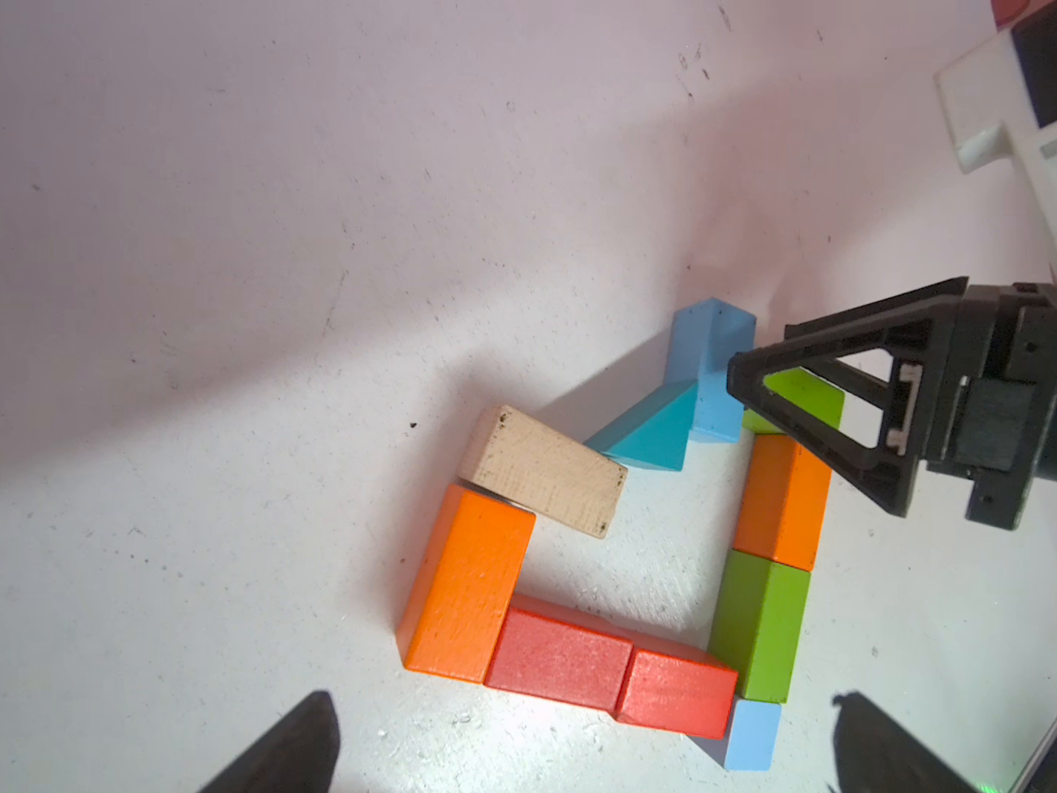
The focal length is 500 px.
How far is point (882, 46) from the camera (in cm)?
31.9
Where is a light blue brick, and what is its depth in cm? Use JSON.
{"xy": [711, 332], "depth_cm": 22.2}
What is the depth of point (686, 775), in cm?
25.1
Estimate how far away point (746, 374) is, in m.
0.213
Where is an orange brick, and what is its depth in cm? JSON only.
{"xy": [786, 487], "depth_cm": 24.4}
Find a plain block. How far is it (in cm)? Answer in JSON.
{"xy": [528, 462], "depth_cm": 18.5}
